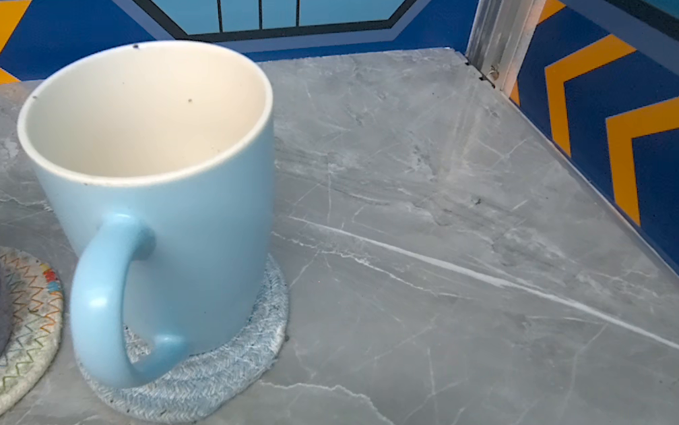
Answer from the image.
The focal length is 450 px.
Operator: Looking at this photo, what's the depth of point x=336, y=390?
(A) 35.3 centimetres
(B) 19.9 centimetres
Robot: (B)
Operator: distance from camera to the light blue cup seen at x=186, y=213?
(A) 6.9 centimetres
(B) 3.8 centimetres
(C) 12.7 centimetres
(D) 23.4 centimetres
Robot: (C)
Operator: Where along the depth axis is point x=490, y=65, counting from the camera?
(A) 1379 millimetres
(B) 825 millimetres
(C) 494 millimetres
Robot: (C)
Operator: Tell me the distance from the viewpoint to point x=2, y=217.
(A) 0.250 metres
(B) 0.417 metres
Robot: (A)
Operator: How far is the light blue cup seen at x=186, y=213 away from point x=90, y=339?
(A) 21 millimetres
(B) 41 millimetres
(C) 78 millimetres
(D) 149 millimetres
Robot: (B)
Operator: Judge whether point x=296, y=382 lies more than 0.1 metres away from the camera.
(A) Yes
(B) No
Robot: (A)
